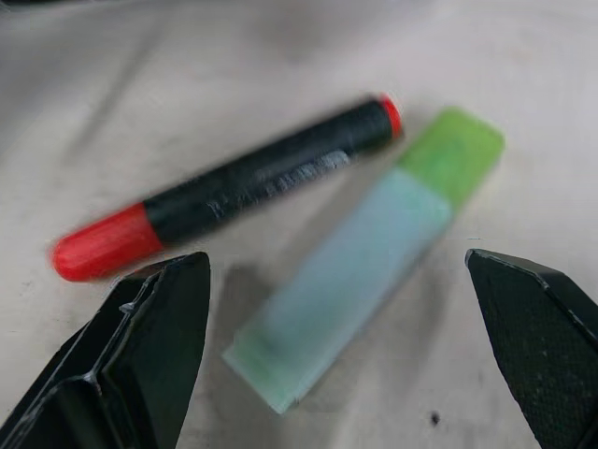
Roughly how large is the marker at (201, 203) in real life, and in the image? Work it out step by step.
Real span: about 12.3 cm
Endpoints: (56, 269), (398, 115)
Span in pixels = sqrt((398 - 56)^2 + (269 - 115)^2) = 375 px
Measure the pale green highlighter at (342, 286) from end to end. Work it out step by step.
Real span: about 11.4 cm
Endpoints: (251, 385), (490, 127)
Span in pixels = sqrt((490 - 251)^2 + (385 - 127)^2) = 352 px
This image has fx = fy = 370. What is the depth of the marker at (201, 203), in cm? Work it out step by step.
Depth = focal length * real span / span in pixels = 370 * 12.3 / 375 = 12.1 cm
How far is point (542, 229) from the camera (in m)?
0.12
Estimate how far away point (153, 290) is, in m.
0.07
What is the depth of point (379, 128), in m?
0.13
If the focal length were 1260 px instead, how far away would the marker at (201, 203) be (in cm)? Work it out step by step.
Depth = focal length * real span / span in pixels = 1260 * 12.3 / 375 = 41.3 cm
